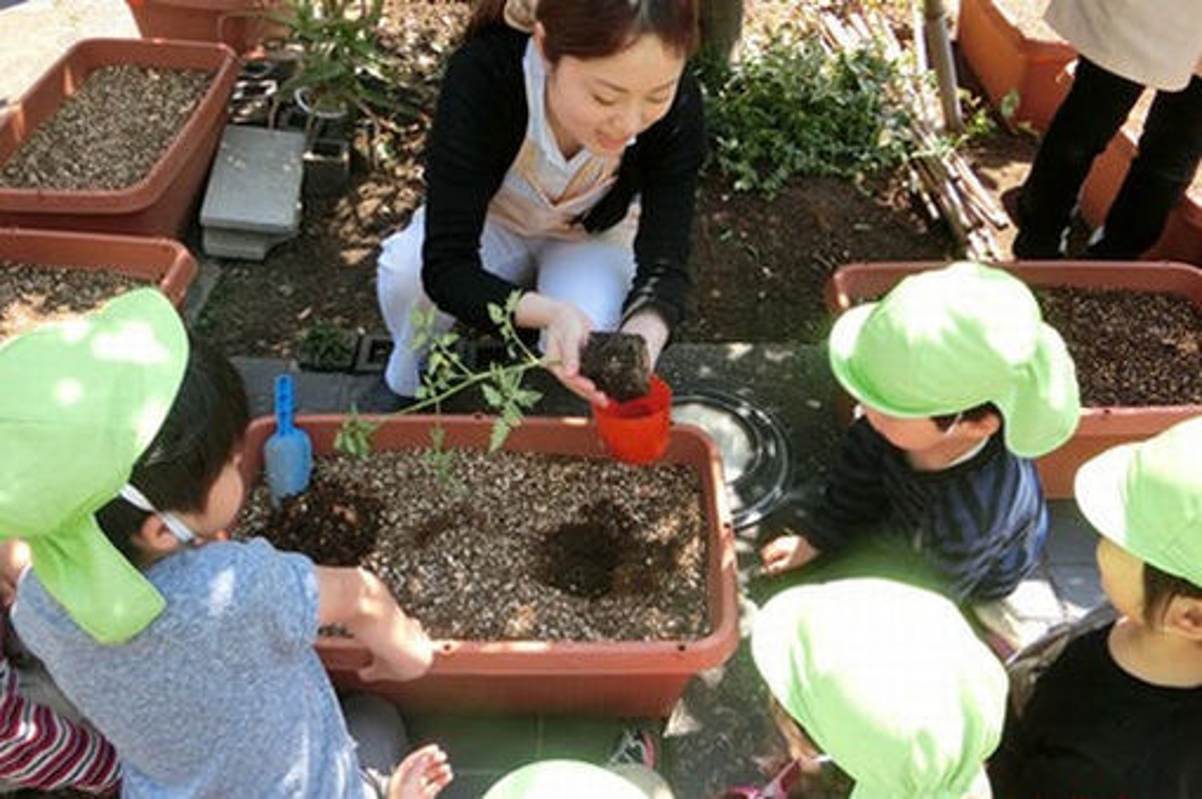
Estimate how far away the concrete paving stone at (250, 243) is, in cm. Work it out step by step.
Edge pixels: (201, 233), (293, 237)
True size ~ 28.9 cm
Apparent size = sqrt((293 - 201)**2 + (237 - 233)**2) = 92 px
Focal length ~ 1080 px
Depth = focal length * true size / apparent size = 1080 * 28.9 / 92 = 339.3 cm
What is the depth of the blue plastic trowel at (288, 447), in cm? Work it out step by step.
Edge pixels: (285, 373), (285, 500)
True size ~ 27.3 cm
Apparent size = 500 - 373 = 127 px
Depth = focal length * true size / apparent size = 1080 * 27.3 / 127 = 232.2 cm
